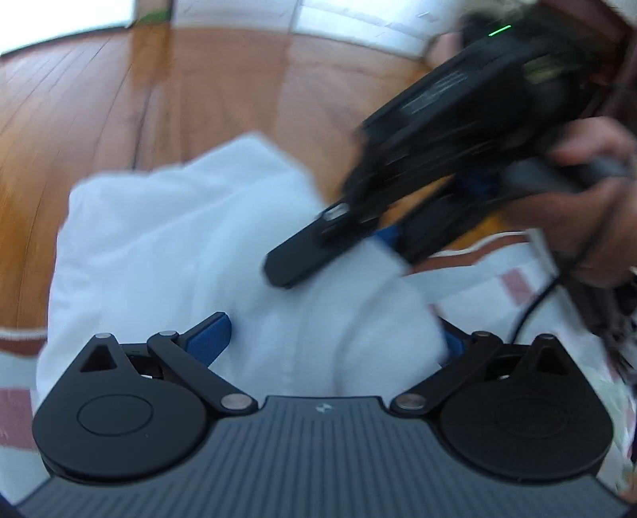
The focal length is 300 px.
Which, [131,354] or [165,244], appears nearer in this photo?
[131,354]

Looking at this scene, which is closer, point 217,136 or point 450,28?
point 217,136

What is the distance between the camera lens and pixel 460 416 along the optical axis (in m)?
0.052

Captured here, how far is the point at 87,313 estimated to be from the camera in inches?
6.84

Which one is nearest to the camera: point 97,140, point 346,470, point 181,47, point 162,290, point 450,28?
point 346,470

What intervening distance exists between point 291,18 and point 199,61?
2.040 ft

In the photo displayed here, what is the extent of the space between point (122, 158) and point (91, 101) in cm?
20.3

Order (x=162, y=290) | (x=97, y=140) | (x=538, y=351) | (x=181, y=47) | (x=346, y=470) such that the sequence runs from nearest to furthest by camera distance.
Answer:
1. (x=346, y=470)
2. (x=538, y=351)
3. (x=162, y=290)
4. (x=97, y=140)
5. (x=181, y=47)

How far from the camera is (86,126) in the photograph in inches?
11.31

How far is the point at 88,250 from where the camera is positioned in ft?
0.660

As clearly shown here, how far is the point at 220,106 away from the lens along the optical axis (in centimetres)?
38.6

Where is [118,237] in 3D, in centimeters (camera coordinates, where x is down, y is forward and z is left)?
(-1.6, 22.1, 18.6)

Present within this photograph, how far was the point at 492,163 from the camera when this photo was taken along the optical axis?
94mm

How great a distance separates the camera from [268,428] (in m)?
0.052

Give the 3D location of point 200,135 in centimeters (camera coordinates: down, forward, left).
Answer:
(-15.2, 33.4, 15.7)

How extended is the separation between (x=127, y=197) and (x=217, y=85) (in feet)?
0.983

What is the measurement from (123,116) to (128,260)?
0.851ft

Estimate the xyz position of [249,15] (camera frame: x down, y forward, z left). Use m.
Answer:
(-0.853, 0.771, 0.265)

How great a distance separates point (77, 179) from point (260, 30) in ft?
2.567

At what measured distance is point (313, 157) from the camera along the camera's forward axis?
0.370m

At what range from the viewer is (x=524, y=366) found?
0.065m

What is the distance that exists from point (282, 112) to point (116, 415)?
0.454m

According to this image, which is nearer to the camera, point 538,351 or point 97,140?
point 538,351
